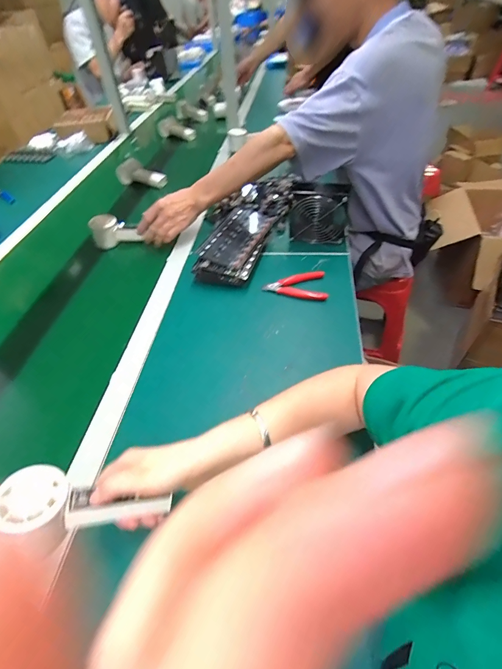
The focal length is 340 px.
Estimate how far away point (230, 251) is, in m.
0.71
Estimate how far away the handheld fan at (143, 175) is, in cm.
103.6
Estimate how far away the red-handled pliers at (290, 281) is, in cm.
65.7
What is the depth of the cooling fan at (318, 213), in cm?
71.0
